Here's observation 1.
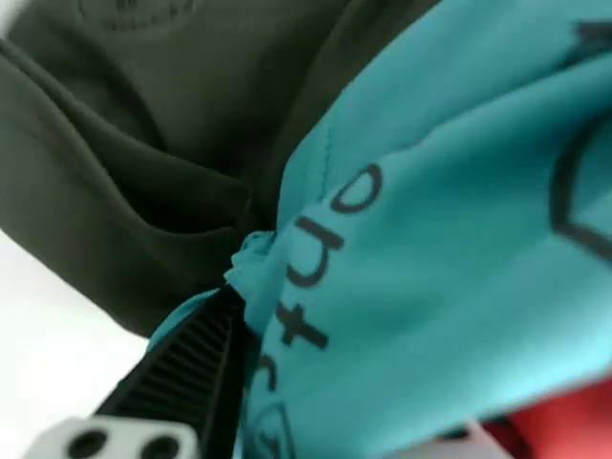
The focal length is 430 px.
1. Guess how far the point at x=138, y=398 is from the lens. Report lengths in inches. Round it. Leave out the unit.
3
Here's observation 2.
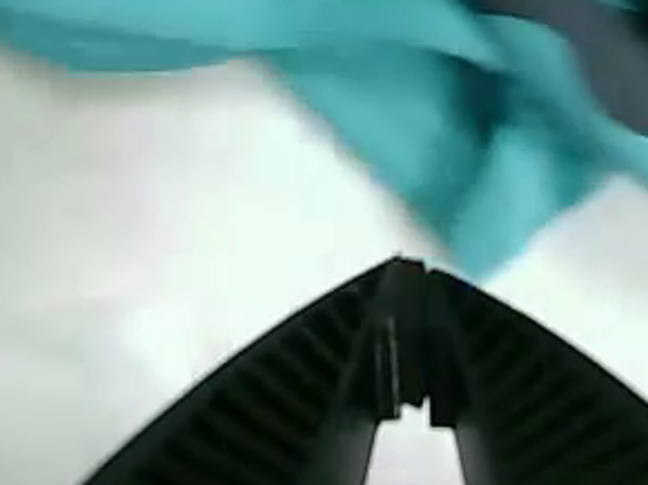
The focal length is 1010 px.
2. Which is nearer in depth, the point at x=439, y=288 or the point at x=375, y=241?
point at x=439, y=288
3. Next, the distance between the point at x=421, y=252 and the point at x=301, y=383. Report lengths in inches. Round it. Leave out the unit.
4
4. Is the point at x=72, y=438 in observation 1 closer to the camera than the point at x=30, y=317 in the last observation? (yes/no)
Yes
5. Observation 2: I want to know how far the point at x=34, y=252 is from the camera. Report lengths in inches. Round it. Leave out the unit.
9
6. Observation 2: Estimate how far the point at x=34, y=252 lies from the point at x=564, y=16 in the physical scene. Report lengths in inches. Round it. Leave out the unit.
5
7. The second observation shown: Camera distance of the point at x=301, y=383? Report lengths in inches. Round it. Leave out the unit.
4
